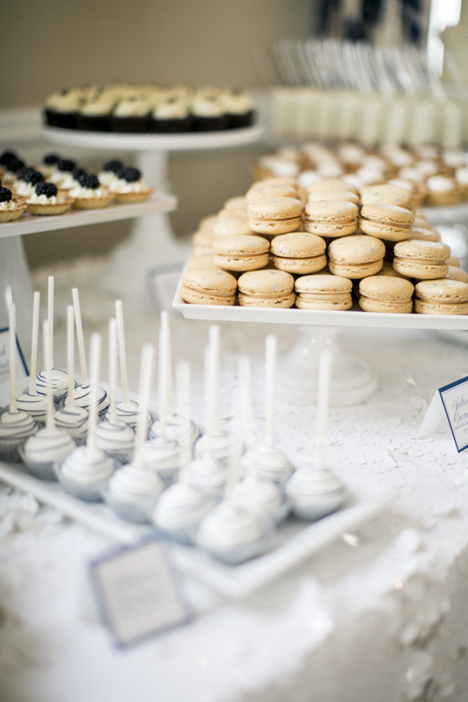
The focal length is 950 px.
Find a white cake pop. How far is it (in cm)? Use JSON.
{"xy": [136, 473], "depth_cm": 64.1}
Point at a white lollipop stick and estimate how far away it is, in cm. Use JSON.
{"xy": [93, 390], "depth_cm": 64.6}
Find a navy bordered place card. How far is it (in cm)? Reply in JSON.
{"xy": [138, 592], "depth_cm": 58.6}
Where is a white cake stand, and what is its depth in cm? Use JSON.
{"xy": [154, 171], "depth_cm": 117.0}
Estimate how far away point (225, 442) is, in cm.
68.6
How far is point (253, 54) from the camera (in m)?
1.595
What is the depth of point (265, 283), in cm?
78.4
